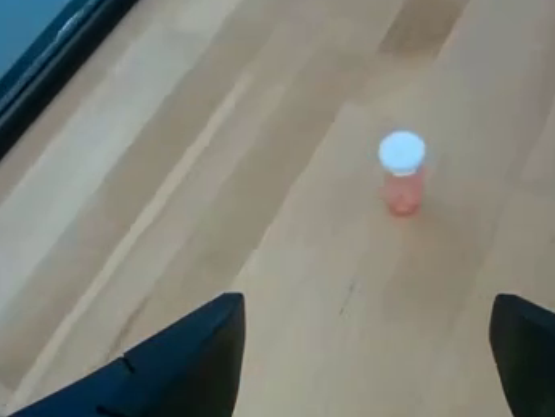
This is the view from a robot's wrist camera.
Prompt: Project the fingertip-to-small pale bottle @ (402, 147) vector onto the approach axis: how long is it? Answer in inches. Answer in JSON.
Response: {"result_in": 8.1}

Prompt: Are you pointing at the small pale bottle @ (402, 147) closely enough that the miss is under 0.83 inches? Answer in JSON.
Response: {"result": false}

